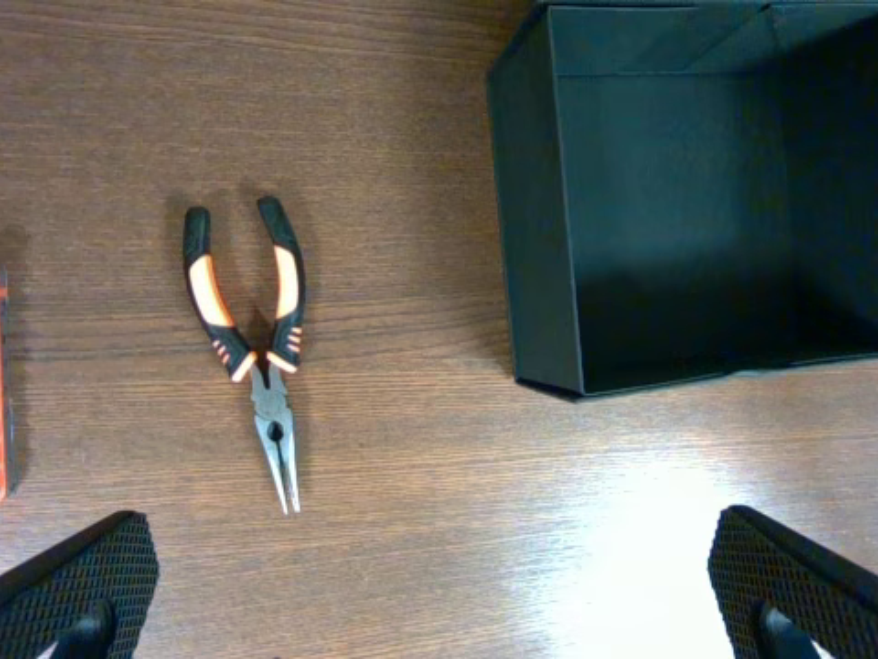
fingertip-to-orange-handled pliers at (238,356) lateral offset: left by 10.0 centimetres
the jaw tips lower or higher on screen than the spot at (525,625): higher
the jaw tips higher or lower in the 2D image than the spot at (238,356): lower
